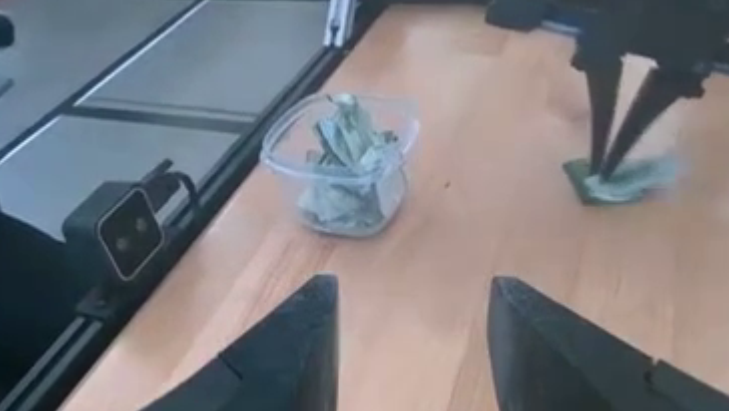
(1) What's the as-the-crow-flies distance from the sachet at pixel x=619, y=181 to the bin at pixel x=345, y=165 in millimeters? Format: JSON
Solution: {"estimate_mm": 175}
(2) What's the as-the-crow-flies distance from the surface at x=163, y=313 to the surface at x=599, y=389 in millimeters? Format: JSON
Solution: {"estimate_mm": 334}
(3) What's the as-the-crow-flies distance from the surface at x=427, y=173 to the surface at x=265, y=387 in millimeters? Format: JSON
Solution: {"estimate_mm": 385}
